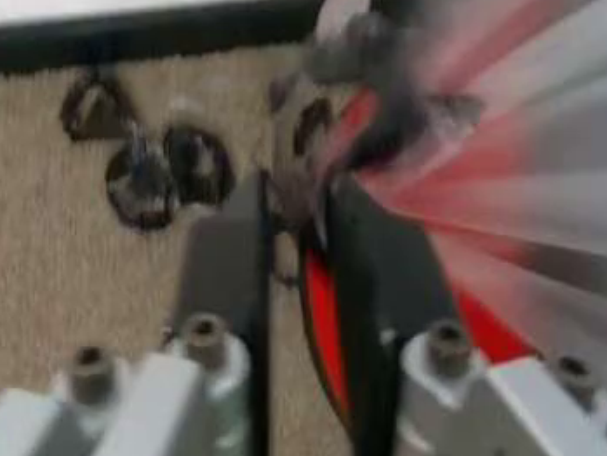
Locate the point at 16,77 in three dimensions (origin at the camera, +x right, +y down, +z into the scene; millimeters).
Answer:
(-256, -101, 479)

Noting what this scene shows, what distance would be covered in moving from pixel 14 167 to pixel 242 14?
0.733 ft

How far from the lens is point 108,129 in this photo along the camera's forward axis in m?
0.487

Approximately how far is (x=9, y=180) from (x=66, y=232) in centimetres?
6.1

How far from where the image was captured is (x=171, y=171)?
1.602 feet

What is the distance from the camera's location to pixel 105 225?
1.535ft

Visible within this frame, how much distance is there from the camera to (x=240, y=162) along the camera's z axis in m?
0.513

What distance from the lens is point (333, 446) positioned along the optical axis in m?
0.470

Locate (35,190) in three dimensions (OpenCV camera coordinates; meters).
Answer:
(-0.228, -0.024, 0.461)

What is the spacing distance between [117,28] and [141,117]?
61 millimetres

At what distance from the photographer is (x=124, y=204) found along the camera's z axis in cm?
47.4

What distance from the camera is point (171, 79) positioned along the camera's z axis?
1.685 ft

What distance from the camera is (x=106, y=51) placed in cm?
49.0

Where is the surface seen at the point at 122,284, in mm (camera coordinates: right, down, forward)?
(-151, 35, 459)

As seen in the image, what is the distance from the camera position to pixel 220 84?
20.70 inches
